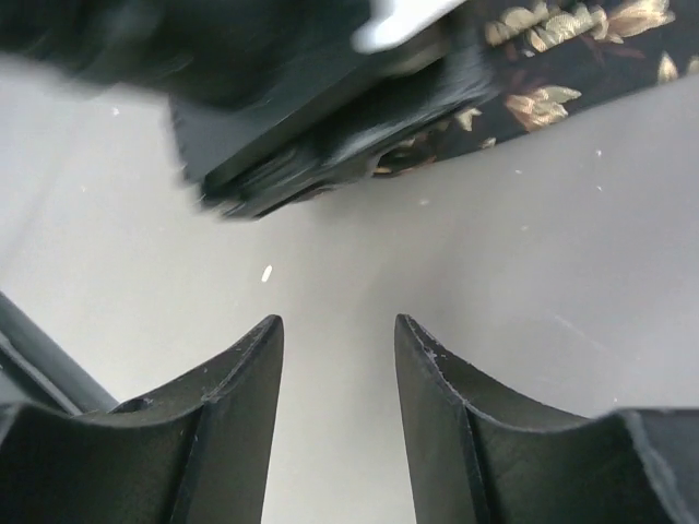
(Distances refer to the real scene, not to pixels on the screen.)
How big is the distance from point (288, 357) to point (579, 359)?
139 millimetres

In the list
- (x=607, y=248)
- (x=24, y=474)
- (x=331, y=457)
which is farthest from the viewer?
(x=331, y=457)

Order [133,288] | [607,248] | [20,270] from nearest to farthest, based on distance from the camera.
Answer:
1. [607,248]
2. [133,288]
3. [20,270]

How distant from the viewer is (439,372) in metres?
0.09

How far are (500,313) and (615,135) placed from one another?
94 mm

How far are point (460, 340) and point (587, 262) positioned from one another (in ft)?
0.22

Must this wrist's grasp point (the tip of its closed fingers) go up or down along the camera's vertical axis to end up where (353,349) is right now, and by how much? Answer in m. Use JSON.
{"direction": "down", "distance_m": 0.022}

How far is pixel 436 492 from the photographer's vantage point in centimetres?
8.4

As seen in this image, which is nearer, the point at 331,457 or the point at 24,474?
the point at 24,474

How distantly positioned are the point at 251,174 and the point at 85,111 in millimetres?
201

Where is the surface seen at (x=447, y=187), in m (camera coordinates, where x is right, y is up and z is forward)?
(0.047, 0.038, 0.207)

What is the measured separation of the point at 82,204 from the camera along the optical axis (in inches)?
10.44

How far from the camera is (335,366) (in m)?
0.22

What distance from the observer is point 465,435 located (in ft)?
0.21

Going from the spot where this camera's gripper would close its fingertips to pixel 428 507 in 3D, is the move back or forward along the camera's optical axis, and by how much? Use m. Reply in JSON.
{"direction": "back", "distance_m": 0.057}

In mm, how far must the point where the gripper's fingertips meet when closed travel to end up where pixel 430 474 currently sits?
67

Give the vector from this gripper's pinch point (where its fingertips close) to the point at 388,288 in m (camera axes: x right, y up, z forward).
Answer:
(0.023, 0.009, 0.064)

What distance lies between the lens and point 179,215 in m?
0.25

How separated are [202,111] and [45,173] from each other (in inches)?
8.49

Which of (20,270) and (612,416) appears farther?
(20,270)

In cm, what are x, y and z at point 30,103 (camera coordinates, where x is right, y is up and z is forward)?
(-21.2, 10.8, 28.0)

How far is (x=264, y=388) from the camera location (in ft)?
0.36

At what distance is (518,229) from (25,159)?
1.010 feet

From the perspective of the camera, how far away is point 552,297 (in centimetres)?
19.3

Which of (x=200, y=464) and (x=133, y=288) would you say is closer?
(x=200, y=464)

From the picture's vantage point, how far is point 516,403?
7.7 centimetres

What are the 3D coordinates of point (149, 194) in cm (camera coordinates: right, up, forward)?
(-11.9, 4.2, 25.2)
